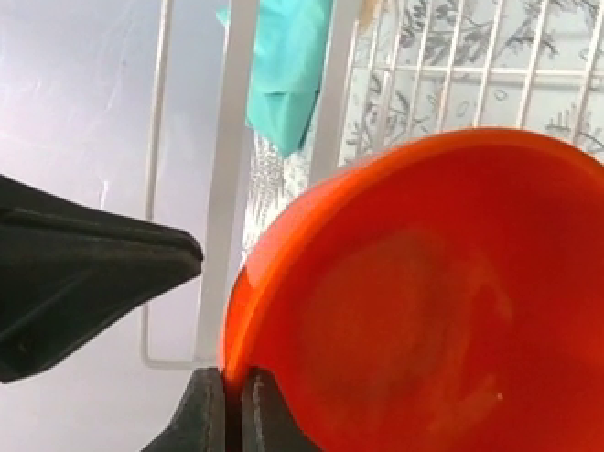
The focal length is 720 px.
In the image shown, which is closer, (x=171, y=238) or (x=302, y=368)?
(x=302, y=368)

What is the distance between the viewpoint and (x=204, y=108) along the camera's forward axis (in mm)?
758

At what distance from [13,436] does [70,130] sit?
34.7cm

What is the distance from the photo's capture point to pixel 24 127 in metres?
0.71

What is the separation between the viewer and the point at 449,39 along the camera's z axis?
37.6cm

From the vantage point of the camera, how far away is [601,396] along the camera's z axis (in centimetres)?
18.2

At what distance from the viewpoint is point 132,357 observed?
79.2 cm

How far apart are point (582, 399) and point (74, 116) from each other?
2.075 feet

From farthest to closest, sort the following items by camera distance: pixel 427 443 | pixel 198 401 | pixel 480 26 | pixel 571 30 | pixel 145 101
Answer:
1. pixel 145 101
2. pixel 480 26
3. pixel 571 30
4. pixel 427 443
5. pixel 198 401

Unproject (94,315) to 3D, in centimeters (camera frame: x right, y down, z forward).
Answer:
(-7.6, 3.3, 25.6)

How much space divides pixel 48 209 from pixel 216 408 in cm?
14.8

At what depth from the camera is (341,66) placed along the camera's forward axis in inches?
18.24

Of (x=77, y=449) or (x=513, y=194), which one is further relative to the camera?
(x=77, y=449)

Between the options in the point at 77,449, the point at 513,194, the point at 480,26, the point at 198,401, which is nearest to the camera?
the point at 198,401

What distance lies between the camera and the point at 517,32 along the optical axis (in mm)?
323

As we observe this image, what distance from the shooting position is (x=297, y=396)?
0.603 feet

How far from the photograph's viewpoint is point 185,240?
0.825ft

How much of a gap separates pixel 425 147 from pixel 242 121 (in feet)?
0.75

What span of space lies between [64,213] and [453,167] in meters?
0.14

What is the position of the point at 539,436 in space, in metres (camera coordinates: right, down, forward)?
(0.062, 0.055, 0.188)

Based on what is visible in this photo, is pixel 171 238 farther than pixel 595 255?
Yes

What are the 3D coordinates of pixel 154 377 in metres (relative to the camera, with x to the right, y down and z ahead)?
(-0.170, 0.174, 0.805)

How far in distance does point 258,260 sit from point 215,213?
227 mm
